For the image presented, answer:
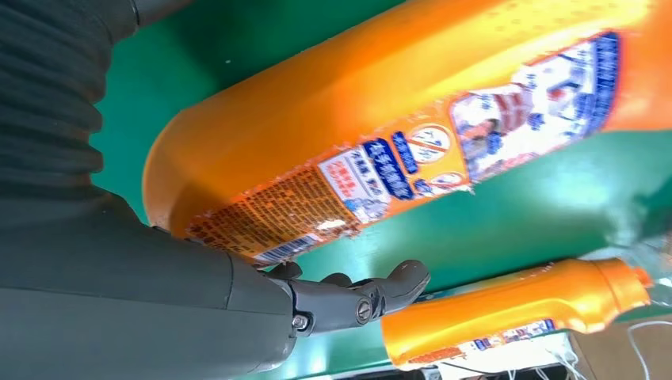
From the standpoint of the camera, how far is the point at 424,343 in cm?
37.5

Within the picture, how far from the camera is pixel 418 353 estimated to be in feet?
1.251

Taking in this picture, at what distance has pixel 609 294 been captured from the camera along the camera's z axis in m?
0.320

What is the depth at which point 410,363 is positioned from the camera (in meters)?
0.393

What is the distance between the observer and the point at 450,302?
37.2 centimetres

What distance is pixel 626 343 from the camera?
586 millimetres

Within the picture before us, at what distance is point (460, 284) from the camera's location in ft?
1.262

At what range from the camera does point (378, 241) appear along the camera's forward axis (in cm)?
29.6

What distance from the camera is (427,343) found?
1.226ft
